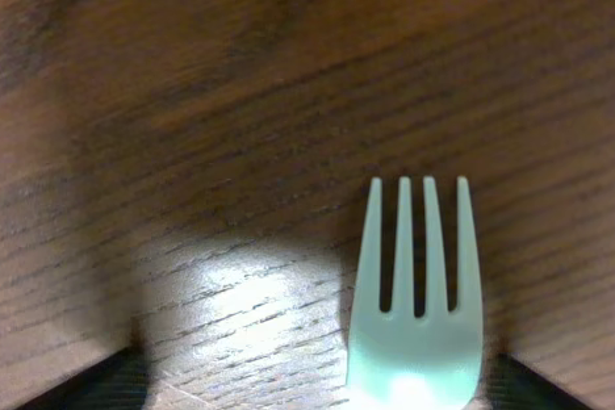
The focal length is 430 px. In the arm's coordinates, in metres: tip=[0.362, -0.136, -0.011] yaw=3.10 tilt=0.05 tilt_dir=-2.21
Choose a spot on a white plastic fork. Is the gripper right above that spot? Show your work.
White plastic fork: pixel (414, 355)
Going straight down, the gripper lands at: (314, 378)
Gap right in the image ≈ 0.017 m
Gap up in the image ≈ 0.019 m
Image right, in the arm's axes = (cos(yaw), sin(yaw)) = (cos(3.10), sin(3.10)) = (-0.999, 0.042)
Image up, in the arm's axes = (-sin(yaw), cos(yaw)) = (-0.042, -0.999)
Move = gap right * image right + gap up * image up = 0.017 * (-0.999, 0.042) + 0.019 * (-0.042, -0.999) = (-0.018, -0.018) m
New position = tip + move = (0.362, -0.136) + (-0.018, -0.018) = (0.344, -0.154) m
Length of the move = sqrt((-0.018)^2 + (-0.018)^2) = 0.025 m
Lined up (within 0.02 m)? 0.025 >= 0.02, so no
